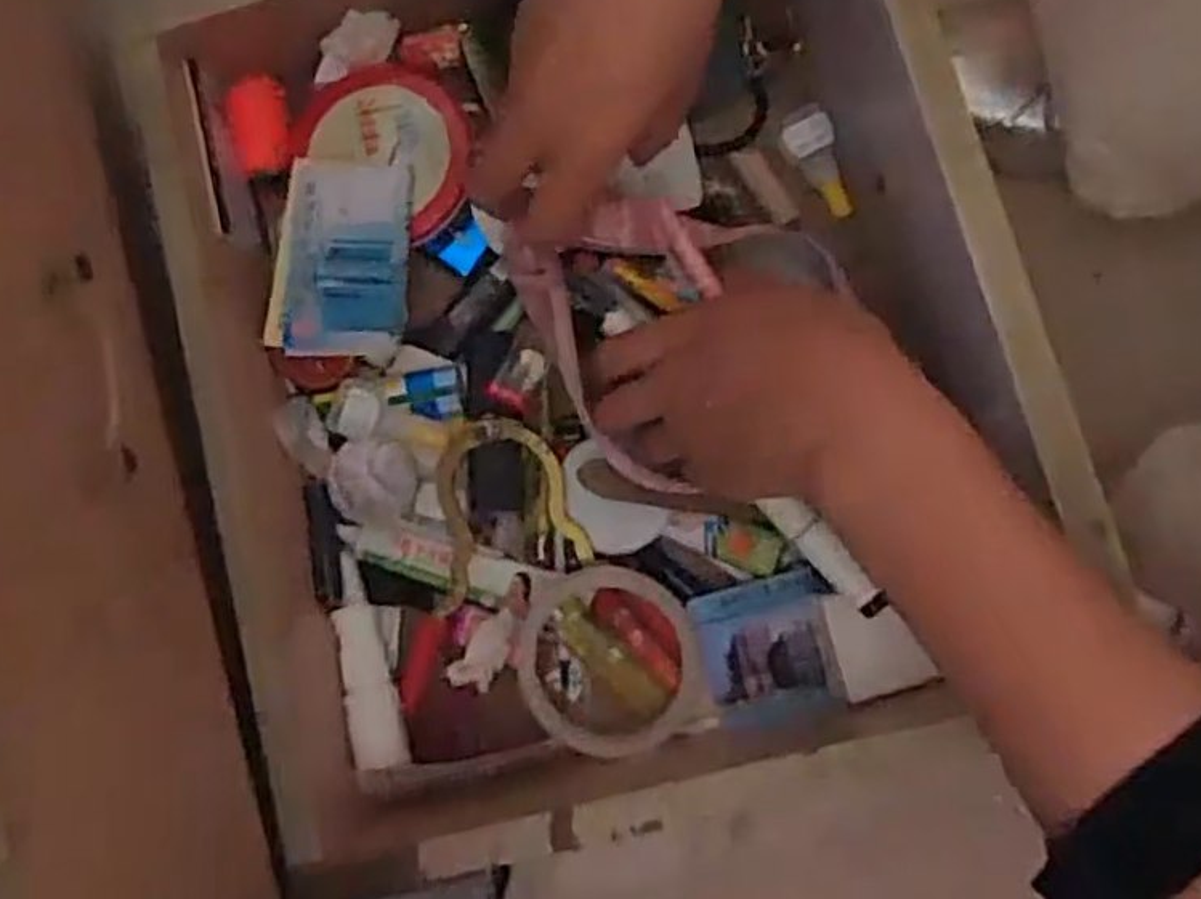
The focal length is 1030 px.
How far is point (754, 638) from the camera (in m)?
0.422
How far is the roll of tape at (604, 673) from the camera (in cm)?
43.6
